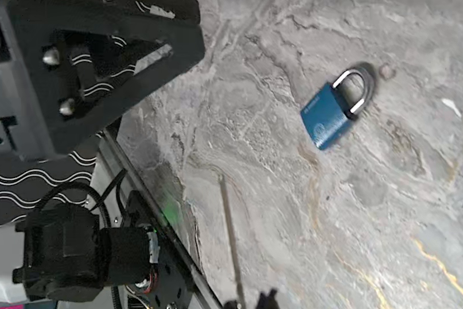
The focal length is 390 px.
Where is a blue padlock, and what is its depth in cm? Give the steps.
Location: (327, 115)
Opposite edges: (321, 88), (353, 120)
Apparent size = sqrt((353 - 321)^2 + (120 - 88)^2) = 45 px
Actual size: about 3.3 cm
Distance = focal length * actual size / apparent size = 390 * 3.3 / 45 = 28.6 cm
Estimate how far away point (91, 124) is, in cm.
16.9
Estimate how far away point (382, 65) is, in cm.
27.3
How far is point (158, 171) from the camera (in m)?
0.526
